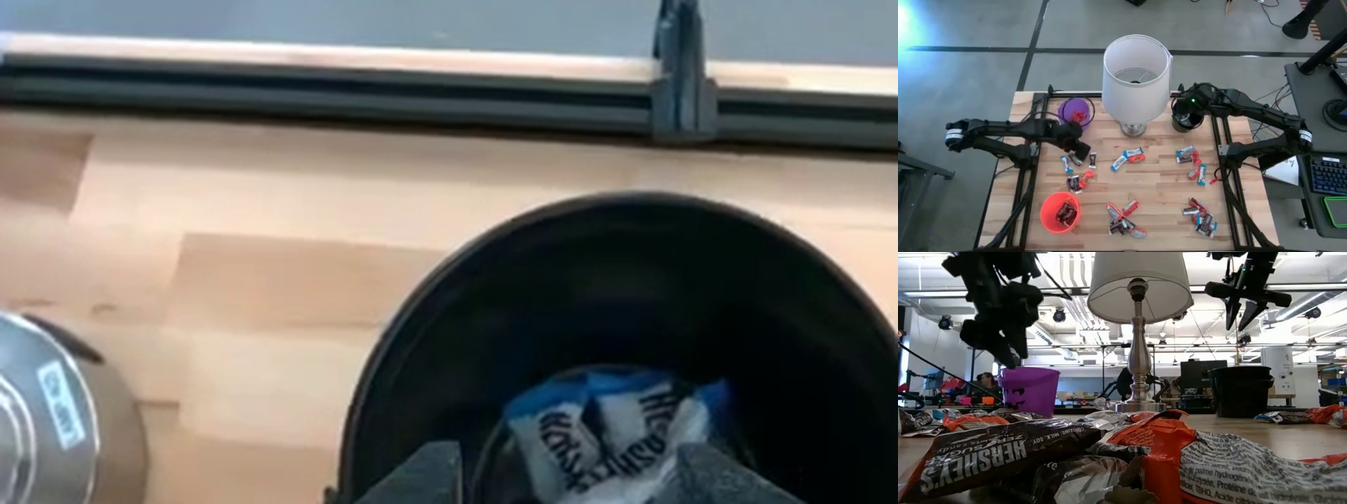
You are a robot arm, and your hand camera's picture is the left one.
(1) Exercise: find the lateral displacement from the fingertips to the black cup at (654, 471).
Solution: right: 3.7 centimeters
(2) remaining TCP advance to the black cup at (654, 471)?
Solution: 14.5 centimeters
